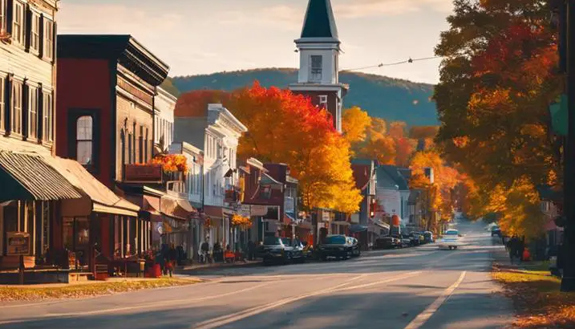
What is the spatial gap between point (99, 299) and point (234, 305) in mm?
5595

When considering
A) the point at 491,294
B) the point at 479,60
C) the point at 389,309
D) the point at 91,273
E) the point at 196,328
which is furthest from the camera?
the point at 479,60

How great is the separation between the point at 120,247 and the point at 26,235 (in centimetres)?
1934

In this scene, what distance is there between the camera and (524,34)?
57294mm

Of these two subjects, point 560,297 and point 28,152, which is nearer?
point 560,297

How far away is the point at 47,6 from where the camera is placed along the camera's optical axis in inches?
2060

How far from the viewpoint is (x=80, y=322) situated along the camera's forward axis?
2319cm

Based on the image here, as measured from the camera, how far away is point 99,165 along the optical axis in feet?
206

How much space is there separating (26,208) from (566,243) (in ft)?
74.4

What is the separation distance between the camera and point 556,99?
4862cm

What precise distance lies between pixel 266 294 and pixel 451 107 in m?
27.3

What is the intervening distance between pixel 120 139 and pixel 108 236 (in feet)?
16.1

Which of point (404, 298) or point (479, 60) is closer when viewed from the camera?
point (404, 298)

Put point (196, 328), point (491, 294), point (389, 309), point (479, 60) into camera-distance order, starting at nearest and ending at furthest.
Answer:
point (196, 328), point (389, 309), point (491, 294), point (479, 60)

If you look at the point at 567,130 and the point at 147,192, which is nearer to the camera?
the point at 567,130

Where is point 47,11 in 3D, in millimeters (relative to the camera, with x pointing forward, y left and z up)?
(52485, 9145, 5826)

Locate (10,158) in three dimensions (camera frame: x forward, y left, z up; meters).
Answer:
(45.83, 9.23, 0.20)

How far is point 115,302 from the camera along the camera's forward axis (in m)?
31.8

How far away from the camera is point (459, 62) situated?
62542 mm

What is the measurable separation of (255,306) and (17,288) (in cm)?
1079

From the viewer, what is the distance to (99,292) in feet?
131

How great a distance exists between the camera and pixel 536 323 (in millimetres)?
23752

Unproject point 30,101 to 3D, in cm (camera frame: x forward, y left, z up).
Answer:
(5026, 939, 230)
